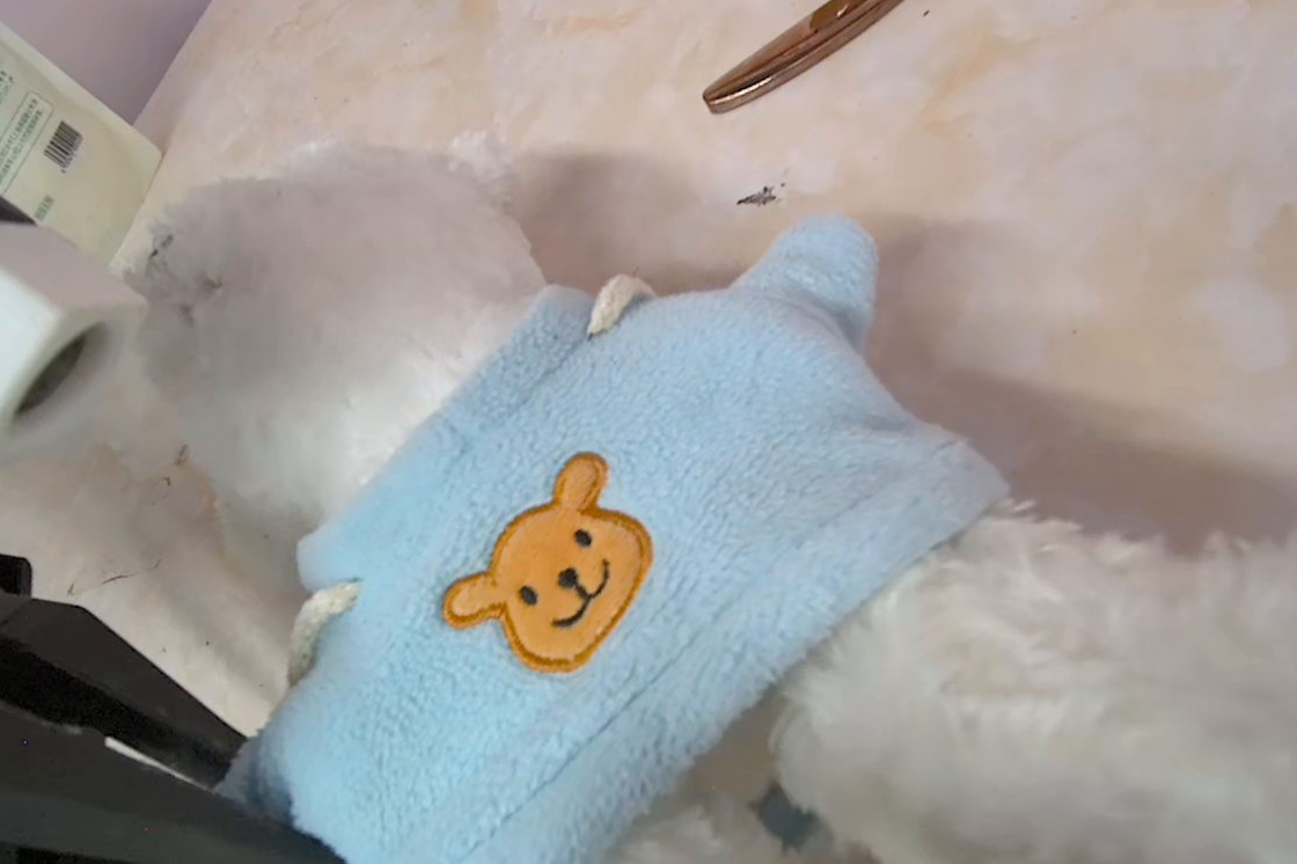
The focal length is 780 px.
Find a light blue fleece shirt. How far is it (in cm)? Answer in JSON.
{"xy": [469, 770], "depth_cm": 13.9}
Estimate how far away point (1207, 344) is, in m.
0.184
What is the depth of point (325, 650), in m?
0.160
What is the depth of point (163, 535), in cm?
36.1
